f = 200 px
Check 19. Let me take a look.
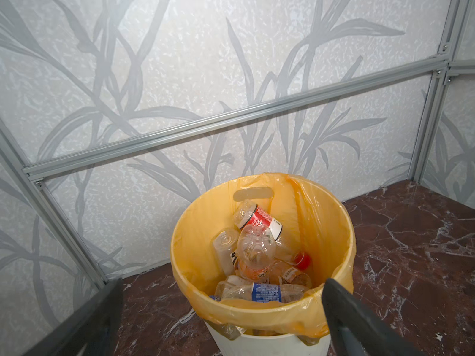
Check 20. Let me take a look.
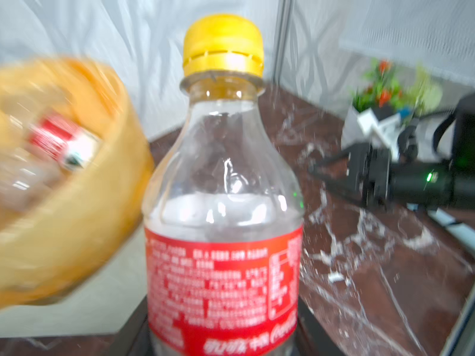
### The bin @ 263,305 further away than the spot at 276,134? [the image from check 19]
No.

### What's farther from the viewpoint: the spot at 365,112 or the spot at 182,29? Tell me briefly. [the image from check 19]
The spot at 365,112, I'd say.

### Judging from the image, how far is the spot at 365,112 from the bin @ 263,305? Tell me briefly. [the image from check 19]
68.7 cm

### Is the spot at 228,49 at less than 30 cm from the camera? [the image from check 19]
No.

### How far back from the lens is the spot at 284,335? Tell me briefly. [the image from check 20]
That's 6.5 cm.

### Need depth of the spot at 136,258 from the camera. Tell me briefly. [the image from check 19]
Looks like 64.8 cm.

